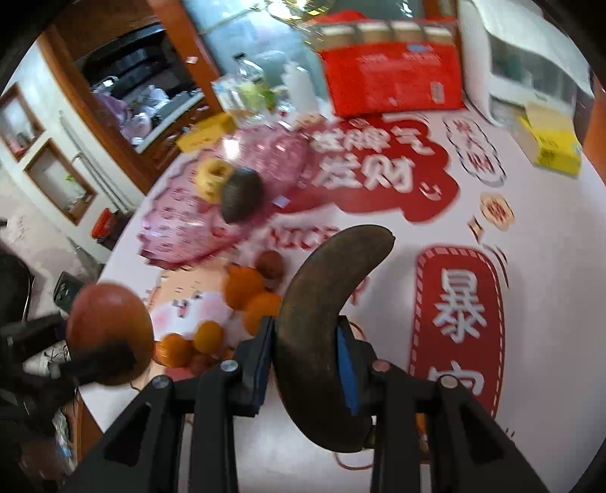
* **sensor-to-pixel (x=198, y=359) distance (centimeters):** 19.6
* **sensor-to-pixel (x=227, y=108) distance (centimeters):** 55.8
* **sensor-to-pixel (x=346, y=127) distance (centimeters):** 37.9
